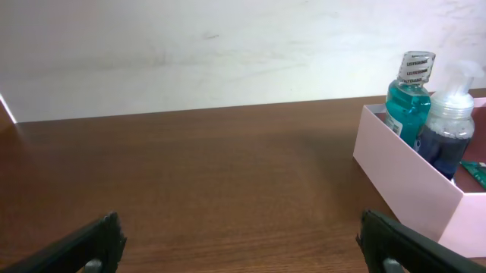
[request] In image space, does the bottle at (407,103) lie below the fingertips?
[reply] No.
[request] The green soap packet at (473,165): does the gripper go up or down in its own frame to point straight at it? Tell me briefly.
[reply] You'd move down.
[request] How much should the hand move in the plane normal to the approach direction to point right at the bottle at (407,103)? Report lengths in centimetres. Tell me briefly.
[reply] It's 19.7cm right and 2.1cm down.
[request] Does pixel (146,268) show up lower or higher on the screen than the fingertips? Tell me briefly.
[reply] In the photo, pixel (146,268) appears lower than the fingertips.
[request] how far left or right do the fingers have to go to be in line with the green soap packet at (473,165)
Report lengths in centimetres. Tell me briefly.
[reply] It comes to 34.2cm right.
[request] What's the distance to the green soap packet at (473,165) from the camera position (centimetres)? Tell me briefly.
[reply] The depth is 36.3cm.
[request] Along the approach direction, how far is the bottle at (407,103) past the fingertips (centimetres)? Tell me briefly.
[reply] I'd say 21.3cm.
